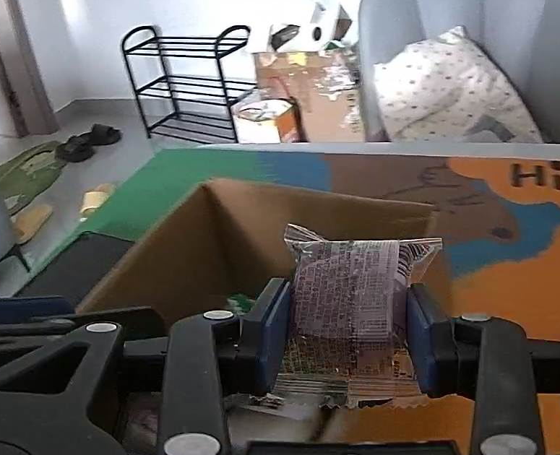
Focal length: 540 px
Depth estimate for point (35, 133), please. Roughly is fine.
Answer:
289 centimeters
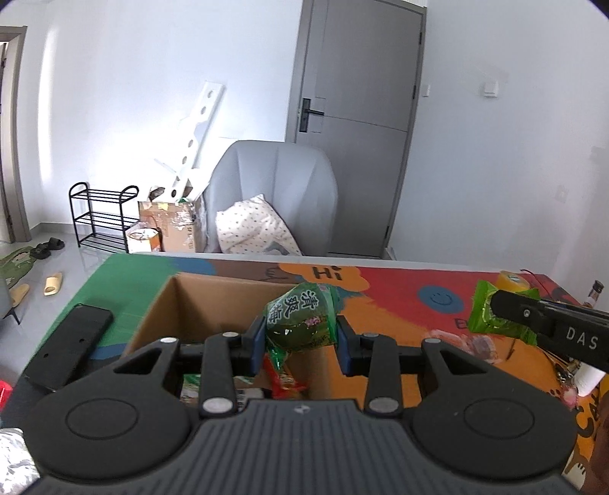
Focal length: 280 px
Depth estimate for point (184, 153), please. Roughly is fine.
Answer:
168 centimeters
